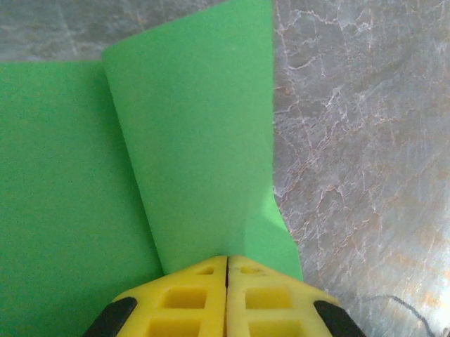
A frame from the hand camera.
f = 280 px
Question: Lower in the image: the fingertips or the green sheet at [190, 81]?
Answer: the fingertips

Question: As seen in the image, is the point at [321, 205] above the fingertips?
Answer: yes

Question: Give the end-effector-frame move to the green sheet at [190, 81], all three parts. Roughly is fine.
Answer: left by 10 mm, up by 61 mm, forward by 9 mm

